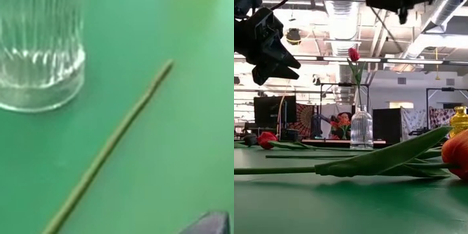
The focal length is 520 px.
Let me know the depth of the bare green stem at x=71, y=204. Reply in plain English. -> It's roughly 29.5 cm from the lens.
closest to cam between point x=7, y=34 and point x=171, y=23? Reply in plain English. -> Point x=7, y=34 is the nearer one.
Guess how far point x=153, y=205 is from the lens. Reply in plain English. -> Maybe 29.9 cm.
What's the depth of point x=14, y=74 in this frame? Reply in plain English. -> 31.7 cm.
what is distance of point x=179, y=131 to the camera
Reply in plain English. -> Estimated at 33.8 cm.
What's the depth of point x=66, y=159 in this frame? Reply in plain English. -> Around 31.5 cm.
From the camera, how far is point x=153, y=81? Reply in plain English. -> 36.1 cm, roughly.
